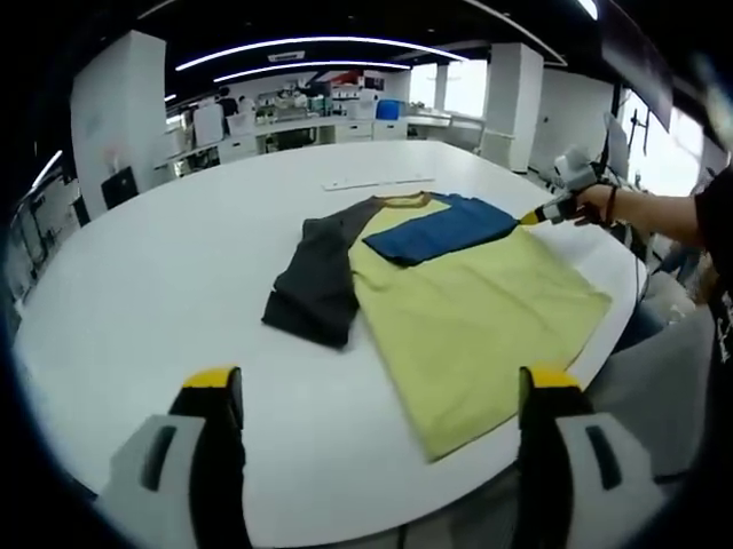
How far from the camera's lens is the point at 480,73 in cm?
379.2

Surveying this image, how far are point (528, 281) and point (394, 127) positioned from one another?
249.6 centimetres

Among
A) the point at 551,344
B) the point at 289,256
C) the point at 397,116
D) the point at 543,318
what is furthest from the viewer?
the point at 397,116

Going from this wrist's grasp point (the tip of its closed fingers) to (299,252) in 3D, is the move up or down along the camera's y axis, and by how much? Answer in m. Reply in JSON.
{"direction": "up", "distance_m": 0.075}

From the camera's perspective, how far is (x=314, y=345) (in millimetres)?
227

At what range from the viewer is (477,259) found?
34.4 cm

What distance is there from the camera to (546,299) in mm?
278

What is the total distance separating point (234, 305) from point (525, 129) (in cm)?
488.8

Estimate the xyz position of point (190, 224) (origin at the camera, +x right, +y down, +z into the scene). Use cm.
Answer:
(-43.2, -10.5, 43.0)

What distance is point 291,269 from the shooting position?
0.295 meters

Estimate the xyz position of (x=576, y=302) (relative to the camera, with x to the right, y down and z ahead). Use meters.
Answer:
(0.299, 0.049, 0.270)

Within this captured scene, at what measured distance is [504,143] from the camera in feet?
10.428

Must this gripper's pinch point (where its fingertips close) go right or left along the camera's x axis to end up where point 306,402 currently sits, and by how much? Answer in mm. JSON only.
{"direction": "left", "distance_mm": 59}

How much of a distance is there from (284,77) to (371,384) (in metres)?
7.125

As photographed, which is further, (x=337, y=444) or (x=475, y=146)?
(x=475, y=146)

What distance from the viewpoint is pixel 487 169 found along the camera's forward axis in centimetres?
78.5

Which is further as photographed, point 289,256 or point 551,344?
point 289,256

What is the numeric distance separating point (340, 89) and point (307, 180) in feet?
20.051

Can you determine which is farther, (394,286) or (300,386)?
(394,286)

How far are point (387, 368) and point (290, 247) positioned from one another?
24.1 centimetres

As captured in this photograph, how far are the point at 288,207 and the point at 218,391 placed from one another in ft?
1.490

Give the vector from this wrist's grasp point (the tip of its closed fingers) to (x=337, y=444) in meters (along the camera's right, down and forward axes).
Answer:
(-0.029, 0.088, 0.029)

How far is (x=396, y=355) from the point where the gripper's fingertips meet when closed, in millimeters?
105

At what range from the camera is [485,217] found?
1.436 ft

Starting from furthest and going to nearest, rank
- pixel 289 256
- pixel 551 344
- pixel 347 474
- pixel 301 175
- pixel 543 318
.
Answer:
pixel 301 175
pixel 289 256
pixel 543 318
pixel 551 344
pixel 347 474

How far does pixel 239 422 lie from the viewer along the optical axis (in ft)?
0.248

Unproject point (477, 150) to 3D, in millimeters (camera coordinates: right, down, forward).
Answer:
(1095, -1317, 2268)
